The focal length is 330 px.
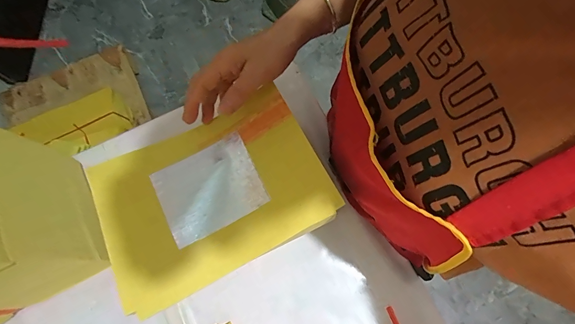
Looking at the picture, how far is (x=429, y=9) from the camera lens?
0.191m

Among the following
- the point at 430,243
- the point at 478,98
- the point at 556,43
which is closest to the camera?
the point at 556,43

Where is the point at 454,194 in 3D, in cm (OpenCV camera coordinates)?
(10.1, 2.0, 19.7)

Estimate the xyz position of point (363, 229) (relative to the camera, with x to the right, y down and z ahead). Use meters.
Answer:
(0.108, 0.096, 0.464)

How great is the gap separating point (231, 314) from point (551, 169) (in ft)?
1.370

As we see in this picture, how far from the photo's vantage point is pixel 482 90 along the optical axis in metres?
0.174

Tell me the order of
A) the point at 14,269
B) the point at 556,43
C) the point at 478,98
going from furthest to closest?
the point at 14,269, the point at 478,98, the point at 556,43

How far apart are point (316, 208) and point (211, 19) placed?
5.107 ft

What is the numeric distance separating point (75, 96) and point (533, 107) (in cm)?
167.6

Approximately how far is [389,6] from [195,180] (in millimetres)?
255

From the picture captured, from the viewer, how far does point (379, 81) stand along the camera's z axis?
0.237 meters

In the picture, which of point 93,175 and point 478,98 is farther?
point 93,175

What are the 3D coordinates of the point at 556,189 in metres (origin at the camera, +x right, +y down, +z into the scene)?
(0.127, 0.013, 0.152)

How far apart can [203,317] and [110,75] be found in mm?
1348

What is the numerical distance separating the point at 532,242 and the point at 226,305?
387 millimetres

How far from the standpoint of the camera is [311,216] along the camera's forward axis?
328 millimetres

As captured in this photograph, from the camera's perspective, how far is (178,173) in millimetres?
366

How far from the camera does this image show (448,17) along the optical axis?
17.8cm

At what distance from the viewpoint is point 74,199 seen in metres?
0.494

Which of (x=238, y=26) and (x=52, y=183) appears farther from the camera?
(x=238, y=26)

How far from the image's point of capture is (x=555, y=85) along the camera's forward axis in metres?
0.143

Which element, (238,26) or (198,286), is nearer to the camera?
(198,286)

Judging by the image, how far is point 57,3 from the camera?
5.490 feet
